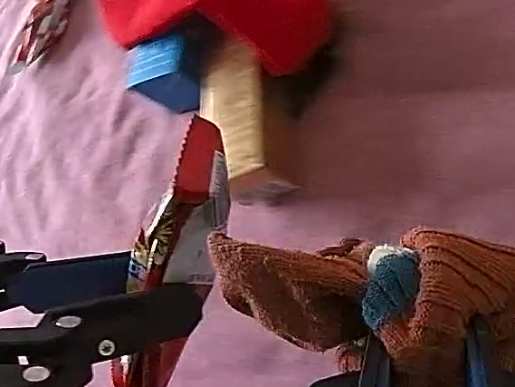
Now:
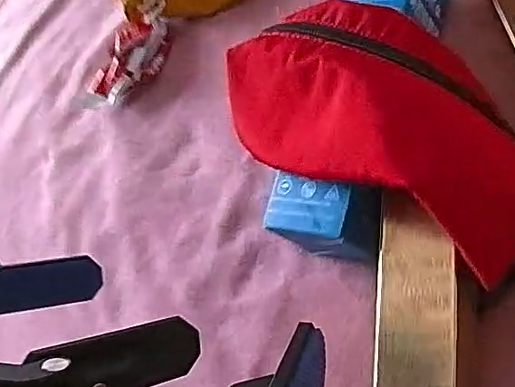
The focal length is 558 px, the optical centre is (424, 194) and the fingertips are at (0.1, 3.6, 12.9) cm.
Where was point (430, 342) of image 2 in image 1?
[240, 125]
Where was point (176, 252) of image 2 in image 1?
[84, 153]
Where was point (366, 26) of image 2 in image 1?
out of view
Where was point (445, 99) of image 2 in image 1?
out of view
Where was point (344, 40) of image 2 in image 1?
out of view
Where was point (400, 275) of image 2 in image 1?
[218, 85]
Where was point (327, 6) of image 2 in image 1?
out of view
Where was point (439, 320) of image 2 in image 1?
[245, 106]
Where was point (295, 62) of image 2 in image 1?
out of view
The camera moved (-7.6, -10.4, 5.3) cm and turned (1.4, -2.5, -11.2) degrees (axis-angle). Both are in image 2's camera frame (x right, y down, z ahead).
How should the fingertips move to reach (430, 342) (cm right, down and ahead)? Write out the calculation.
Same point in image 1: (240, 125)
Lens distortion: small
Without the rotation = (240, 125) rotated by (-1.4, 2.5, 11.2) degrees = (282, 108)
Parallax in y = 108 - 342 = -234 px
Pixels from centre = 108 - 194 = -86 px
Depth = (focal length * move down - pixels from centre * move ahead) / parallax = (558 * (-10.4) - (-86) * 5.3) / (-234) = (-5803.2 - (-455.8)) / (-234) = -5347.4 / (-234) = 22.9 cm
Right of the camera: about 0.3 cm
Down from the camera: about 6.2 cm
From the fingertips = (right, down, depth) - fingertips = (0.3, 6.2, 22.9) - (0.1, 3.6, 12.9) = (0.2, 2.6, 10.0) cm
Between the fingers? no
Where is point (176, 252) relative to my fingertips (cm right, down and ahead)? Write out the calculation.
Same point in image 1: (84, 153)
Lens distortion: too large to triangulate
Depth: about 32.2 cm
Right of the camera: about -15.4 cm
Down from the camera: about 3.6 cm
From the fingertips = (right, down, depth) - fingertips = (-15.4, 3.6, 32.2) - (0.1, 3.6, 12.9) = (-15.5, 0.0, 19.3) cm
Between the fingers? no
